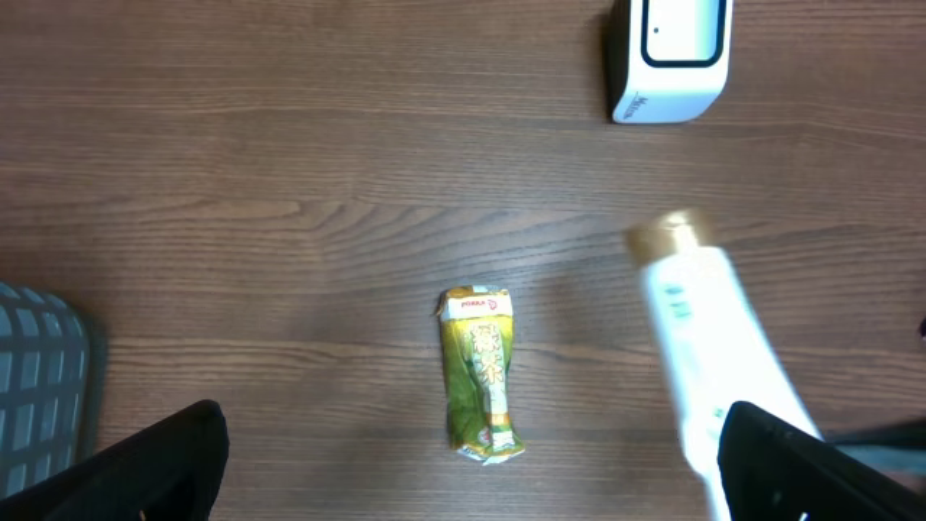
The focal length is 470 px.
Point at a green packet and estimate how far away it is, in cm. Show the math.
Location: (478, 316)
Edge pixels: (473, 287), (488, 463)
Size in pixels = √((488 − 473)² + (463 − 287)²) = 177 px
Actual size ≈ 13.6 cm
Distance = focal length × actual size ÷ size in pixels = 470 × 13.6 ÷ 177 = 36.1 cm
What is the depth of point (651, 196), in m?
0.443
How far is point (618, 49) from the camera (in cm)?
42.1
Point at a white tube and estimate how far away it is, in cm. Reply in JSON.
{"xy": [721, 366], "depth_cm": 23.9}
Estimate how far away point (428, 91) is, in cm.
44.1
